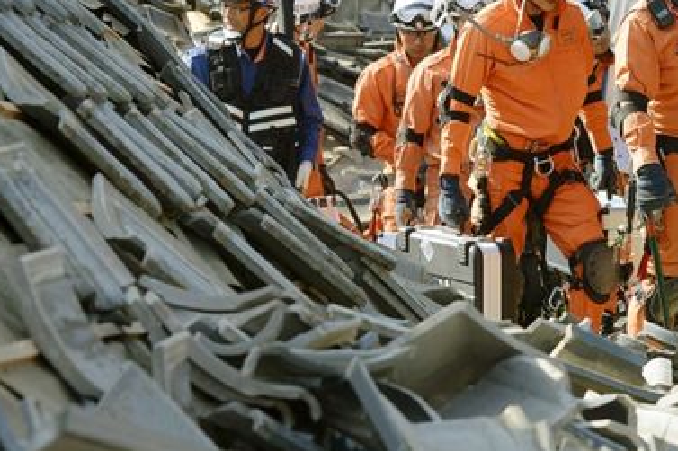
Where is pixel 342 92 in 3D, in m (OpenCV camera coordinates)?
(0.03, -1.27, 21.45)

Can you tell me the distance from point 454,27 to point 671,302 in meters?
4.40

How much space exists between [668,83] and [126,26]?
10.2 ft

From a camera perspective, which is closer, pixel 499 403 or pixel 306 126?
pixel 499 403

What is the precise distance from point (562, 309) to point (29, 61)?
5.38m

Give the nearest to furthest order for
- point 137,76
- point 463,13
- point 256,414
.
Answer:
1. point 256,414
2. point 137,76
3. point 463,13

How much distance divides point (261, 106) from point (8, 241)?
758 centimetres

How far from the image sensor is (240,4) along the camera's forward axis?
13.3m

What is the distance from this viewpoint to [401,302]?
299 inches

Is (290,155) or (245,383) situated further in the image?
(290,155)

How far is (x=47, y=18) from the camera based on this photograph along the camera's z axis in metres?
7.63

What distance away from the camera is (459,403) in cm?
573

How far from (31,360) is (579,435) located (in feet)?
4.59

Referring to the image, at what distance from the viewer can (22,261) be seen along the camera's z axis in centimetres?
526

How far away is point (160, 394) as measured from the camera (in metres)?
4.85

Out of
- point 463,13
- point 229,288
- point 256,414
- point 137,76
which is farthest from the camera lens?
point 463,13

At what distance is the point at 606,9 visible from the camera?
14.7 metres

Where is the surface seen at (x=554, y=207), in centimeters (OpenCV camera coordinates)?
(112, -9, 1170)

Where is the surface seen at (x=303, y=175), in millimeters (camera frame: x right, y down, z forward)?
(-206, -289, 12947)

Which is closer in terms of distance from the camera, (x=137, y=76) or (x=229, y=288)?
(x=229, y=288)

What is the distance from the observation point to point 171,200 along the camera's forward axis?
682cm

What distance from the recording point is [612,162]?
1256 centimetres

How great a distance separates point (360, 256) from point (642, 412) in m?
1.45
